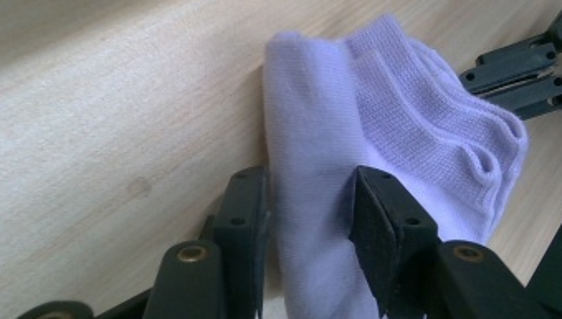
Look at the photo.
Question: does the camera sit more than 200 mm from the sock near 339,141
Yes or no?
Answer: No

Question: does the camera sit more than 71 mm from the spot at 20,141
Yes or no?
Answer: Yes

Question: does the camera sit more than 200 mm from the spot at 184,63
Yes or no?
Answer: No

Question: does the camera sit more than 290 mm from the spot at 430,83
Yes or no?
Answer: No

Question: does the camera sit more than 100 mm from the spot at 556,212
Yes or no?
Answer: Yes

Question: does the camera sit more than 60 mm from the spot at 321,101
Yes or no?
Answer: Yes

